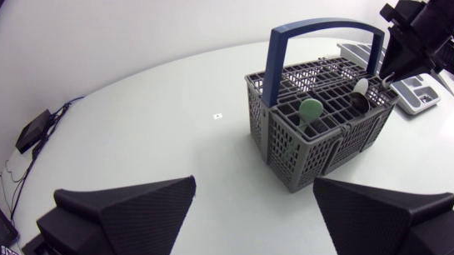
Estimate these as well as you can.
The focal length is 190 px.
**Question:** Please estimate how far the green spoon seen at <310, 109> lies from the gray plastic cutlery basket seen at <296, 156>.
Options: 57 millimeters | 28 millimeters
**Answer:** 57 millimeters

